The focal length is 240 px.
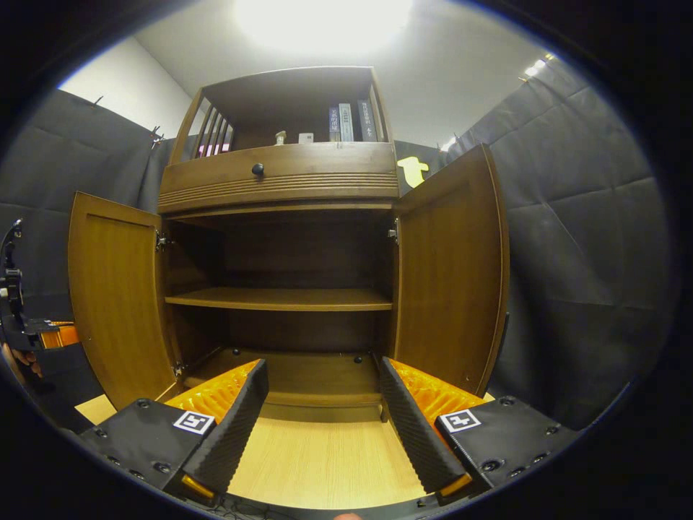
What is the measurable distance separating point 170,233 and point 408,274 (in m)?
0.57

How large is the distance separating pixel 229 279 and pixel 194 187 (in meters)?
0.45

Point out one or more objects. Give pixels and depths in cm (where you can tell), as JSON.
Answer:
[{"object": "shoe cabinet", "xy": [279, 177], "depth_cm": 44.8}, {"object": "floor", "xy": [323, 455]}]

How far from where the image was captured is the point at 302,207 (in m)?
0.45

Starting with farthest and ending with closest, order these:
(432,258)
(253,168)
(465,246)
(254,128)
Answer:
(254,128)
(253,168)
(432,258)
(465,246)

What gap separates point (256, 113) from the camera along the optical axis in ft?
2.33

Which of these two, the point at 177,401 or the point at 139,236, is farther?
the point at 139,236

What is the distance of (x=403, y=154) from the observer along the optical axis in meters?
1.40

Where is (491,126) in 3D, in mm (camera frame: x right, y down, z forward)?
(748, -749, 806)

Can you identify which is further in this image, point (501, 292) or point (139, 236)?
point (139, 236)

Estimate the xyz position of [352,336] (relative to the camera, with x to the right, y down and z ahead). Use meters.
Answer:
(0.028, 0.327, 0.829)

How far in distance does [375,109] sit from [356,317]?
79.9 centimetres

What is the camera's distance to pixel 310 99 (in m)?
0.66

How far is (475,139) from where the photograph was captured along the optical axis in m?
0.99

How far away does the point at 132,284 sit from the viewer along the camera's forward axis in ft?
1.08

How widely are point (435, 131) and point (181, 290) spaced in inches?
74.94

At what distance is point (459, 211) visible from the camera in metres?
0.23

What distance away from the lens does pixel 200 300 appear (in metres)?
0.44
